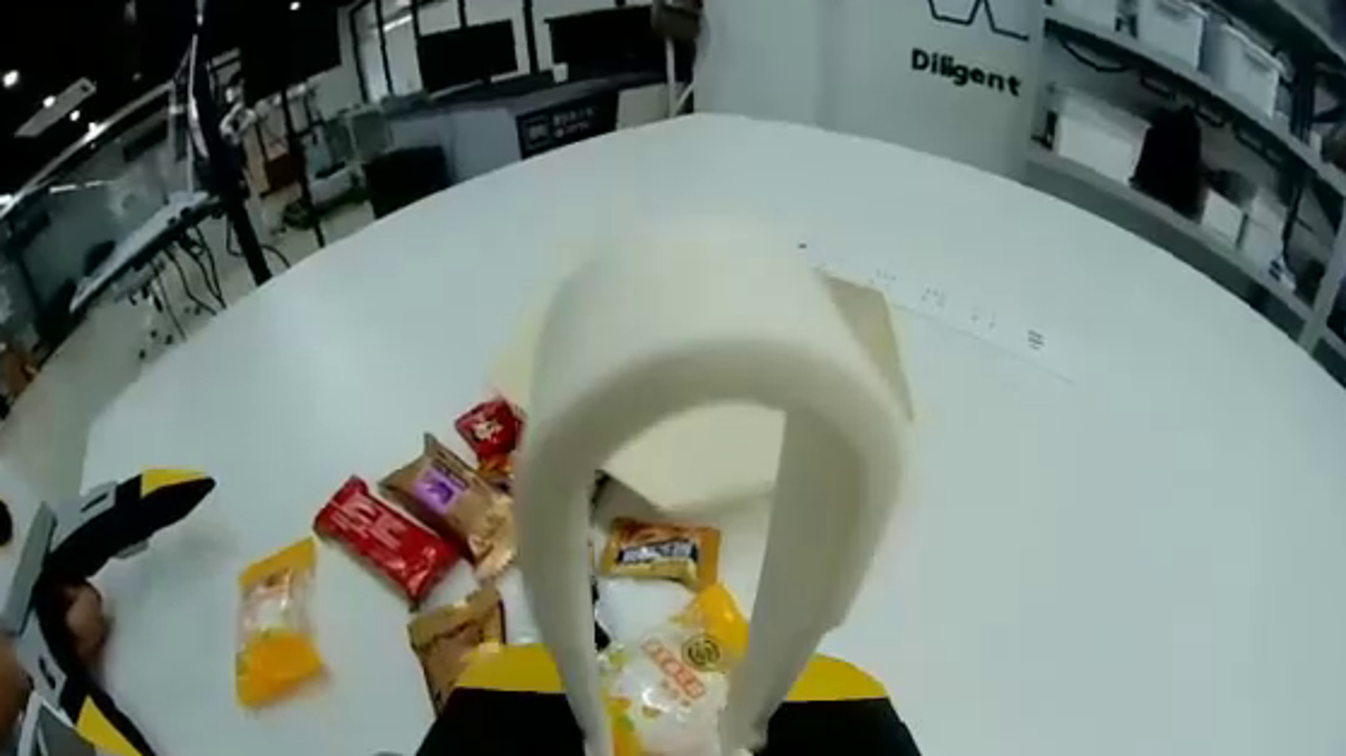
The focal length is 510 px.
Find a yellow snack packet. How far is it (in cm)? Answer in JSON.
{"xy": [663, 550], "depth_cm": 19.0}
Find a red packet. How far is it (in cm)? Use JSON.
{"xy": [369, 526], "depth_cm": 19.2}
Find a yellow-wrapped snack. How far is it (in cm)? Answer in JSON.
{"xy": [278, 658], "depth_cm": 14.4}
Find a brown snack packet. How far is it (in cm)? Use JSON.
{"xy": [444, 639], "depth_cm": 15.9}
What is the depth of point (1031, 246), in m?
0.438
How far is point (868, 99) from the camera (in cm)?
200.0
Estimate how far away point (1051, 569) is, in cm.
17.4
